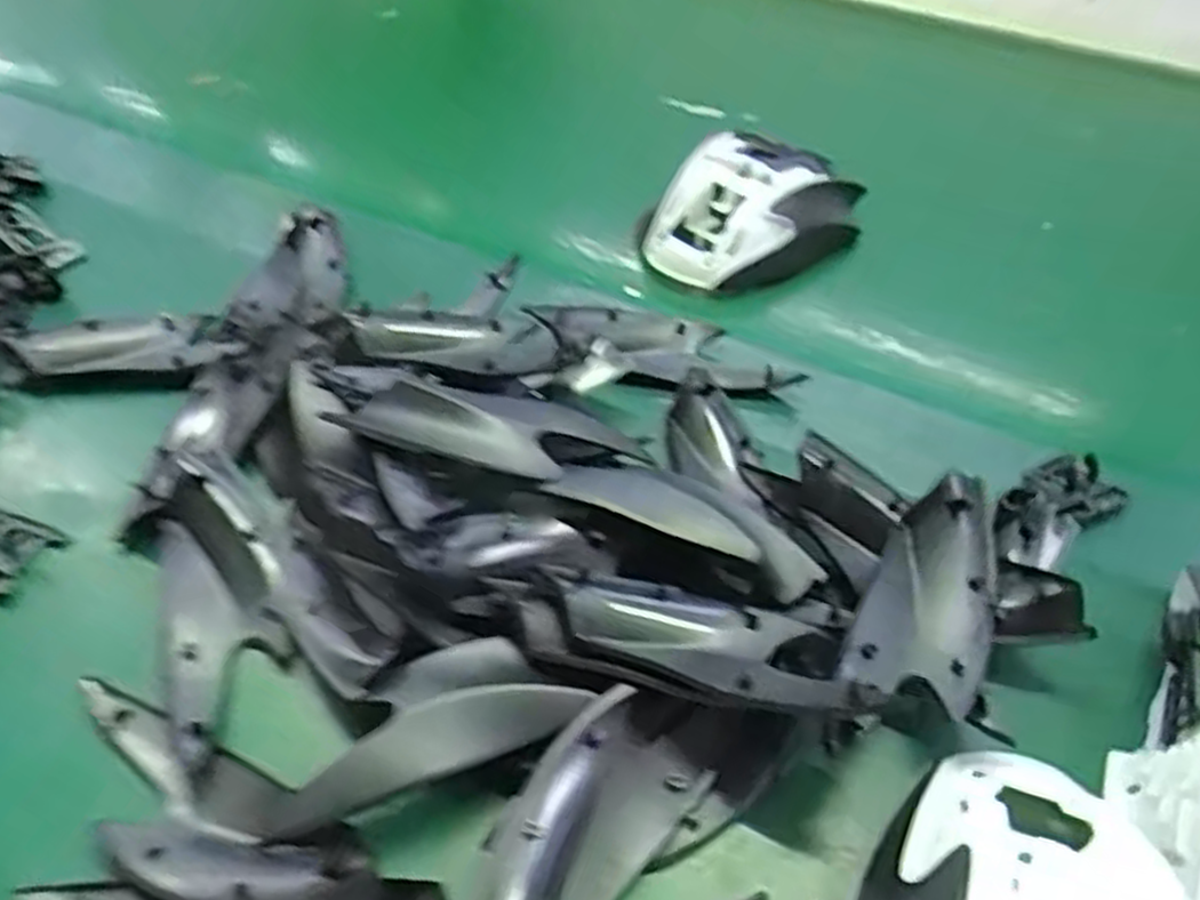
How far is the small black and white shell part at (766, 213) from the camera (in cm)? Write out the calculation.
Edge pixels: (639, 230), (860, 230)
Actual size ≈ 9.7 cm
Size in pixels = 860 - 639 = 221 px
Focal length ≈ 910 px
Depth = focal length × actual size / size in pixels = 910 × 9.7 / 221 = 39.9 cm
